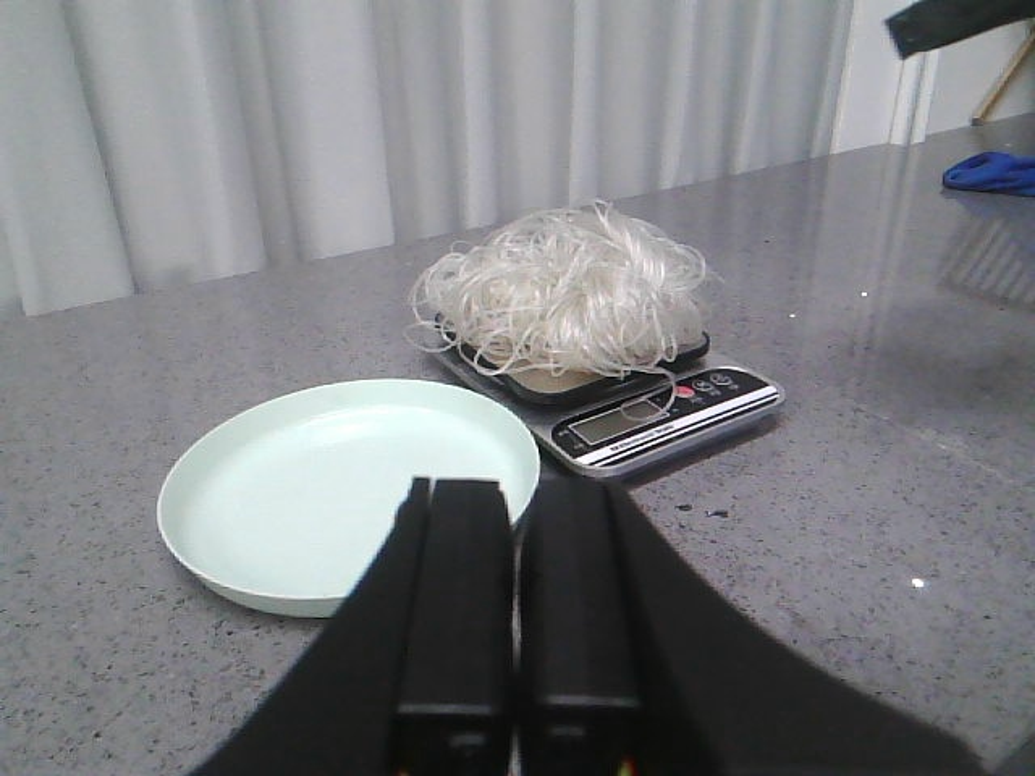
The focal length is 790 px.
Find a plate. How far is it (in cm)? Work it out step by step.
Position in the image: (278, 505)
Endpoints: (185, 565), (501, 404)
Span in the image = √((501 − 185)² + (565 − 404)²) = 355 px
True span ≈ 17.7 cm
Depth = focal length × true span / span in the image = 790 × 17.7 / 355 = 39.4 cm
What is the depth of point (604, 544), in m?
0.100
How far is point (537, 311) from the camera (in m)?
0.447
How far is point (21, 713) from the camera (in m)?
0.293
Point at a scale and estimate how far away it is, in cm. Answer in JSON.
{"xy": [605, 427], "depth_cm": 42.1}
